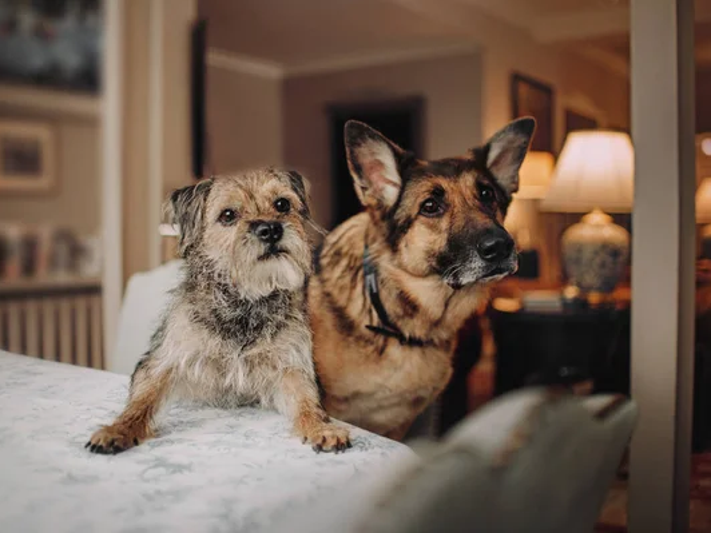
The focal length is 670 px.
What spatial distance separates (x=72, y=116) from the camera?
2.33 metres

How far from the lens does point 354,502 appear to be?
56cm

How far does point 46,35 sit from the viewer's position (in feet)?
6.88

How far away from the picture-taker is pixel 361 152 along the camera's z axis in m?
0.92

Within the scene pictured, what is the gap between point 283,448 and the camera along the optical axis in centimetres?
76

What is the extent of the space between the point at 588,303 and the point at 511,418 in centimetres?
244

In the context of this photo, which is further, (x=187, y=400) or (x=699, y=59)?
(x=699, y=59)

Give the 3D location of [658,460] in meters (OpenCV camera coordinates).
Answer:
(0.51, 0.33, 1.14)

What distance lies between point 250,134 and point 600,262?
4.43 m

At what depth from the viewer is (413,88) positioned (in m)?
6.04

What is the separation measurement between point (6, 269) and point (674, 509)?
2.17 m

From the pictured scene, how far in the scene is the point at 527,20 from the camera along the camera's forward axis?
5.29 metres

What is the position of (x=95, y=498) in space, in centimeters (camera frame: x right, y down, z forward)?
(-25, 22, 64)

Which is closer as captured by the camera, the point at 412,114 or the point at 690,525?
the point at 690,525

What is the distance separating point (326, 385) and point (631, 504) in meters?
0.59

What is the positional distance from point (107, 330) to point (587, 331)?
6.12 feet

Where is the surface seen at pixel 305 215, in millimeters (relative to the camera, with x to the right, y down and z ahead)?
(-64, -65, 854)

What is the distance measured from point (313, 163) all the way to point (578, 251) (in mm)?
4272

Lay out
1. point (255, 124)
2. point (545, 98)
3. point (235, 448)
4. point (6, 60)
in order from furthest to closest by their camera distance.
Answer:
point (255, 124) > point (545, 98) > point (6, 60) > point (235, 448)

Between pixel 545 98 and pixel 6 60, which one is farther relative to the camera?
pixel 545 98

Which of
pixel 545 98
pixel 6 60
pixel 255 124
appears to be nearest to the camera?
pixel 6 60

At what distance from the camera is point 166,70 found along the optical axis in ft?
7.47

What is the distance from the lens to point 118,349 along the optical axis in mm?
1412
